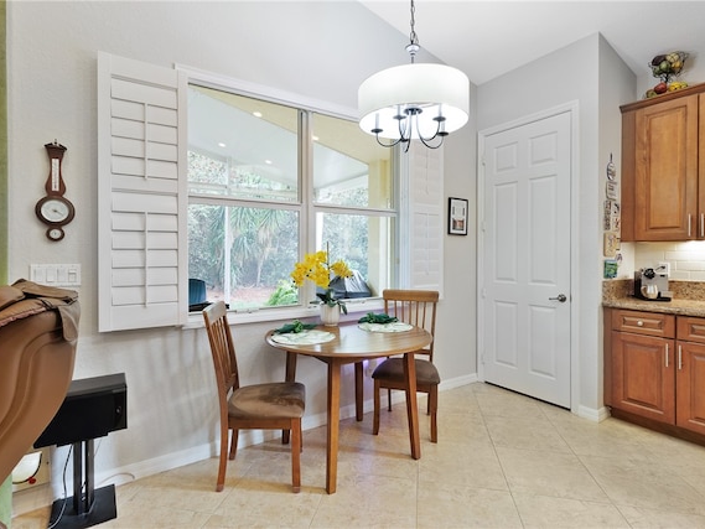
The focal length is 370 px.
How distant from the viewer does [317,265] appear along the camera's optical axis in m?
2.36

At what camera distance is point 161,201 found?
6.64 feet

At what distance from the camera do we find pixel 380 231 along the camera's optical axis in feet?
10.5

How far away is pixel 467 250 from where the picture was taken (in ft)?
11.7

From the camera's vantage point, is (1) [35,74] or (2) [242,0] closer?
(1) [35,74]

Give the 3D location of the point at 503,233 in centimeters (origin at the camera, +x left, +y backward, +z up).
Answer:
(-137, -343, 28)

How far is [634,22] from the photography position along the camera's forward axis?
2707mm

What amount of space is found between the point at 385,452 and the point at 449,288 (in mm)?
1616

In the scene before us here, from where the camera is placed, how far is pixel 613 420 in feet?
9.28

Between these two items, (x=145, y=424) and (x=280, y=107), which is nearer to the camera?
(x=145, y=424)

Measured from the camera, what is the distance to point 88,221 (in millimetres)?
1884

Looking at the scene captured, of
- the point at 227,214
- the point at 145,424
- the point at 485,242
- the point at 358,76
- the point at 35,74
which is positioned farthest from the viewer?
the point at 485,242

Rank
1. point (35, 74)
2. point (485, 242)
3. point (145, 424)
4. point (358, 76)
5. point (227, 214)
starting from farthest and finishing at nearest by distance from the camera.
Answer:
1. point (485, 242)
2. point (358, 76)
3. point (227, 214)
4. point (145, 424)
5. point (35, 74)

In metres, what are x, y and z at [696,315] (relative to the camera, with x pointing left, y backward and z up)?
(-2.16, -2.41, -0.32)

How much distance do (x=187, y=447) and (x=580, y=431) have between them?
8.55ft

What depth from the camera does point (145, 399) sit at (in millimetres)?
2045

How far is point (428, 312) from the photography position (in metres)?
3.29

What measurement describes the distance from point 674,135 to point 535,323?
169 cm

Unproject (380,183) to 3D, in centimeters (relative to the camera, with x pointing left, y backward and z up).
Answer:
(-24, -317, 69)

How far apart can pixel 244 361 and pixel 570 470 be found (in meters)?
2.02

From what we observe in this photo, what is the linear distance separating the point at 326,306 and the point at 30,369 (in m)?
1.83

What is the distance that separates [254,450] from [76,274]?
146cm

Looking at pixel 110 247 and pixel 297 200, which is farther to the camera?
pixel 297 200
